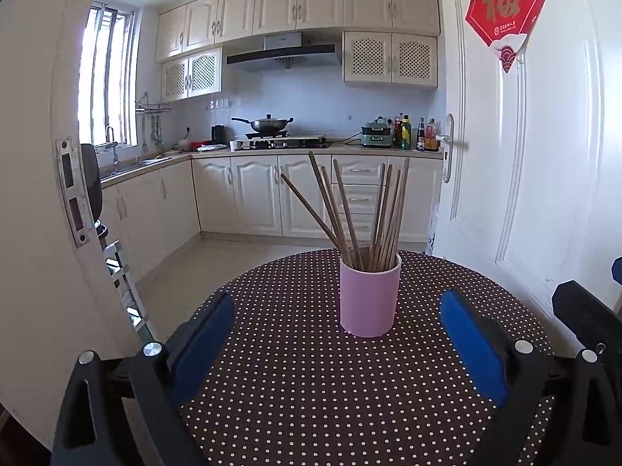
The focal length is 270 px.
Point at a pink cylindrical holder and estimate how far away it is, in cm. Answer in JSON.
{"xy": [369, 296], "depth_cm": 32.3}
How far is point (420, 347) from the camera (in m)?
0.323
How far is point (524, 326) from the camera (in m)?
0.333
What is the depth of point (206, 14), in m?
1.627
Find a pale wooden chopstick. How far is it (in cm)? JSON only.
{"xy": [359, 260], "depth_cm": 36.5}
